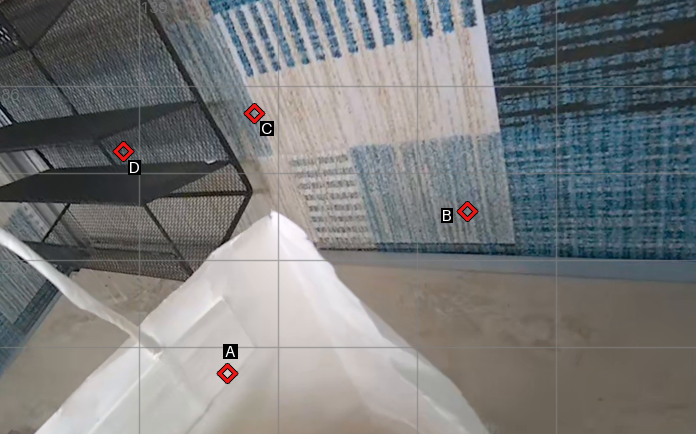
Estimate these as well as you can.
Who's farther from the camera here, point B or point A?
point B
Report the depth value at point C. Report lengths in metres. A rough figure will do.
0.57
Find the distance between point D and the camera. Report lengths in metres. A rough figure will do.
0.63
